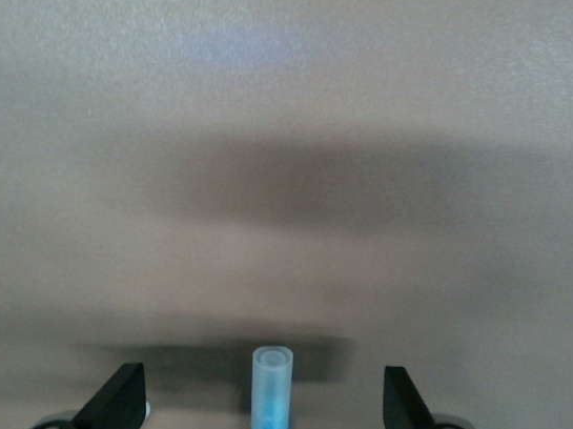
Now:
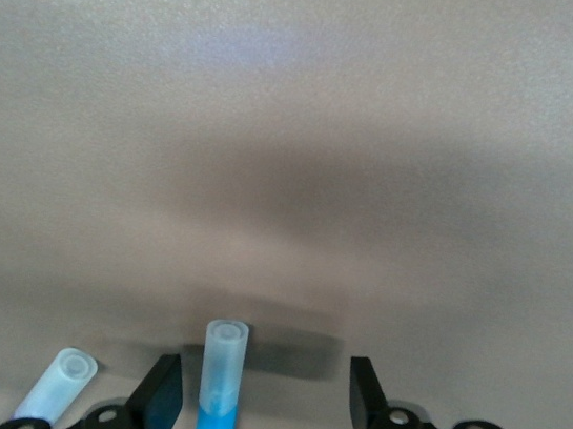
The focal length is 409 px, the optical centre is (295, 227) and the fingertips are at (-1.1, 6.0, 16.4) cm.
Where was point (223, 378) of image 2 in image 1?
[274, 404]
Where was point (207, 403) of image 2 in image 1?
out of view
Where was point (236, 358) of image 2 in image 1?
[283, 383]
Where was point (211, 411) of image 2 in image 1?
out of view
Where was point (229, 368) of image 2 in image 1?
[279, 394]
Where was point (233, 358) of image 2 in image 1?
[282, 383]
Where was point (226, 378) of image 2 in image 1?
[277, 403]
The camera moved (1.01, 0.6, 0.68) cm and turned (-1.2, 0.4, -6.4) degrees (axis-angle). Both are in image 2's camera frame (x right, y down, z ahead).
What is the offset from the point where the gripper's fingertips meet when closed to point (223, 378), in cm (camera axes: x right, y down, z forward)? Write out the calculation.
Same point in image 1: (274, 404)
Lens distortion: small
Without the rotation = (274, 404) rotated by (1.2, -0.4, 6.4) degrees = (252, 390)
Parallax in x = 252 − 223 = 29 px
Pixels from centre = 252 − 295 = -43 px
Depth = (focal length × move right − pixels from centre × move ahead) / parallax = (409 × 1.01 − (-43) × 0.68) / 29 = (413.09 − (-29.24)) / 29 = 442.33 / 29 = 15.3 cm
Right of the camera = (x − centre x) × depth / focal length = (223 − 295) × 15.3 / 409 = -2.7 cm
Down from the camera = (y − centre y) × depth / focal length = (378 − 227) × 15.3 / 409 = 5.6 cm
Offset = (right, down, depth) − fingertips = (-2.7, 5.6, 15.3) − (-1.1, 6.0, 16.4) = (-1.6, -0.4, -1.1) cm
Would closing now pinch that exact spot? yes
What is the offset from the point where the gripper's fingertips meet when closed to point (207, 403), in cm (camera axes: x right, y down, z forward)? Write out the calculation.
Same point in image 1: out of view, so can't triangulate
Depth ≈ 15.4 cm
Right of the camera = (x − centre x) × depth / focal length = (207 − 295) × 15.4 / 409 = -3.3 cm
Down from the camera = (y − centre y) × depth / focal length = (403 − 227) × 15.4 / 409 = 6.6 cm
Offset = (right, down, depth) − fingertips = (-3.3, 6.6, 15.4) − (-1.1, 6.0, 16.4) = (-2.2, 0.6, -1.0) cm
Would closing now pinch that exact spot? maybe
